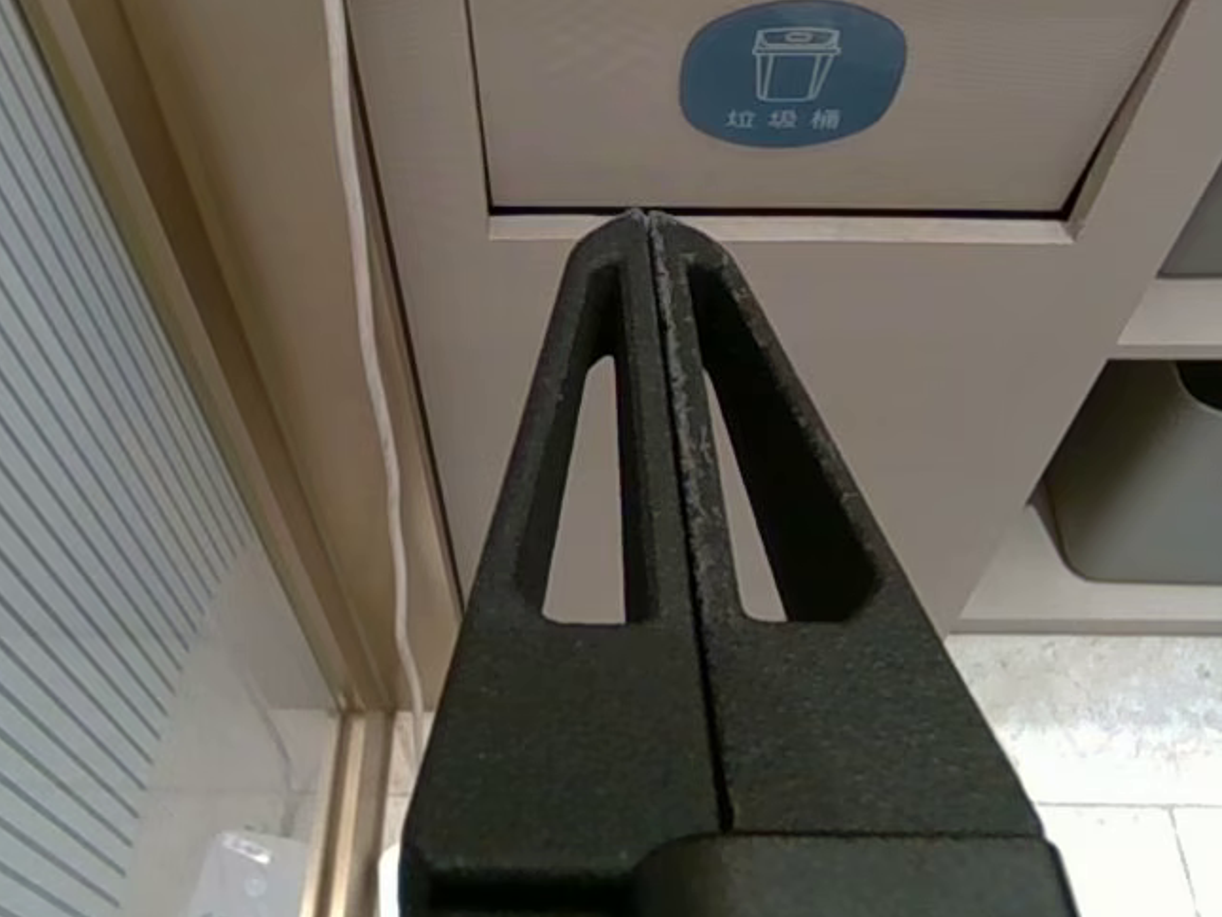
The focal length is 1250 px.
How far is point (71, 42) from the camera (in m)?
0.42
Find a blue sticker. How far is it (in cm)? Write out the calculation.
Location: (796, 63)
Edges: (681, 73), (902, 73)
Apparent size = 902 - 681 = 221 px
True size: about 10.1 cm
Distance = focal length * true size / apparent size = 1250 * 10.1 / 221 = 57.1 cm
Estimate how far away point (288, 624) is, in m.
0.79
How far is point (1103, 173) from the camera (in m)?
0.60
